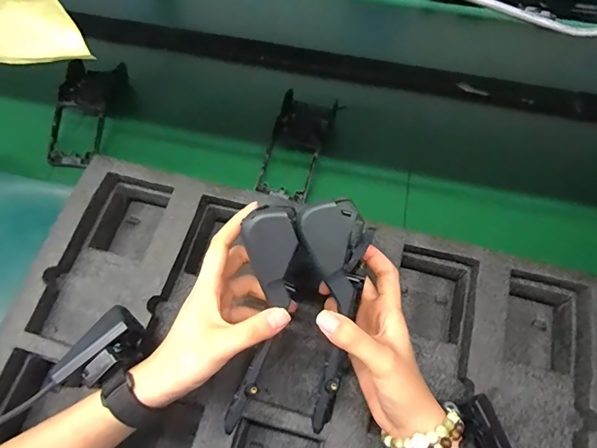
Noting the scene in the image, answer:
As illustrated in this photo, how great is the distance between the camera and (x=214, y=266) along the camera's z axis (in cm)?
34.9

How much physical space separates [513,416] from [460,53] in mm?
931

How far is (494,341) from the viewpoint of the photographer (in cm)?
41.7

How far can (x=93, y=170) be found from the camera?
1.626 feet

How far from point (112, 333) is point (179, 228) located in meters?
0.15

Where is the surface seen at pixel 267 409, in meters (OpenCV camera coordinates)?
(-0.028, 0.173, 0.397)

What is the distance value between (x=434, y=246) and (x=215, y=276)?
0.782 ft

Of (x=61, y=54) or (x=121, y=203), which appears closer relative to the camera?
(x=61, y=54)

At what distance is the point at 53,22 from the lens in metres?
0.34

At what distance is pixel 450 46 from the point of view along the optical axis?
106.6 cm

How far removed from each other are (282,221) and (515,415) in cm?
30.6

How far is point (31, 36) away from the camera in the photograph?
35.5 centimetres

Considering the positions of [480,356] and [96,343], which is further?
[480,356]

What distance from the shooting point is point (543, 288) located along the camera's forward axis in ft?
1.53

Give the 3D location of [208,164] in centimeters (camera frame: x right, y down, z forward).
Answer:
(-13.2, -8.8, 63.0)

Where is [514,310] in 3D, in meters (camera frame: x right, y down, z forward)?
(0.254, 0.102, 0.493)

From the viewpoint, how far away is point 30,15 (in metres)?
0.34

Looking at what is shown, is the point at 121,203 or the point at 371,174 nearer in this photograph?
the point at 121,203

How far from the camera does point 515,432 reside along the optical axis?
40.2cm

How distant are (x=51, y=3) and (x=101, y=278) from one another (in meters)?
0.27

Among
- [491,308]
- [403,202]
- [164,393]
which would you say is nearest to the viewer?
[164,393]

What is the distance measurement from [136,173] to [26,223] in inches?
7.74

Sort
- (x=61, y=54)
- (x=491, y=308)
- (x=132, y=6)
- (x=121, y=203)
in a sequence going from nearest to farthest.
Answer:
(x=61, y=54) → (x=491, y=308) → (x=121, y=203) → (x=132, y=6)
